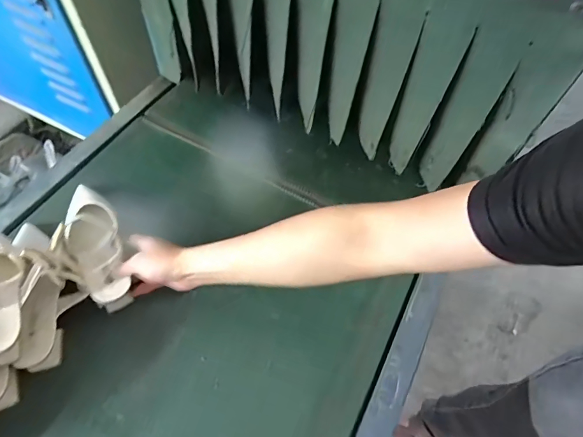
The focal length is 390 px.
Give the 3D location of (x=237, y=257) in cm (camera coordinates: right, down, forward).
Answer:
(-6.4, 4.6, 46.5)

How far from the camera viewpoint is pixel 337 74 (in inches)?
24.34

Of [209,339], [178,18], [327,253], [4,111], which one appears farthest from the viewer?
[4,111]

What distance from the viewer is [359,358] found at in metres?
0.540

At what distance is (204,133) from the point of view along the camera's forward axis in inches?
30.21

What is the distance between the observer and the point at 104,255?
0.591 m

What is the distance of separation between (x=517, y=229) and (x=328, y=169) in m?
0.455

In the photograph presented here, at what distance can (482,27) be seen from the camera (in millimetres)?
460

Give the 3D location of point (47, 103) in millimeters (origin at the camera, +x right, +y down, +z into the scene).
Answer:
(-697, -329, 1099)

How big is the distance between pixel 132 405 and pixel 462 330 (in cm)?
106.4

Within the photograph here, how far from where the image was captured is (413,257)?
1.216 feet

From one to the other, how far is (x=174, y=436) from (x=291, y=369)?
0.169 m

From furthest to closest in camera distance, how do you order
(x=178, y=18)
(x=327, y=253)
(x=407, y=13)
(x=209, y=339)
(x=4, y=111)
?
(x=4, y=111) → (x=178, y=18) → (x=209, y=339) → (x=407, y=13) → (x=327, y=253)

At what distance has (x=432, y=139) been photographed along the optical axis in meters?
0.629

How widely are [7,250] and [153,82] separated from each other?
0.441 metres

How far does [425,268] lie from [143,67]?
70.1 cm

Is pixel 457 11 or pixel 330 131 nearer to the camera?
pixel 457 11

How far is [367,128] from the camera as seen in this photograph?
658 mm

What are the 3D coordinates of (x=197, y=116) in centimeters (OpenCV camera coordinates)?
(-18.6, -20.4, 76.9)

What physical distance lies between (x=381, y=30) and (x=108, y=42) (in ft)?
1.788

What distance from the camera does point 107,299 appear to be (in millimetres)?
537

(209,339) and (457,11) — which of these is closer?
(457,11)

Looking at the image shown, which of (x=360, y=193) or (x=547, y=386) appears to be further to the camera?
(x=360, y=193)
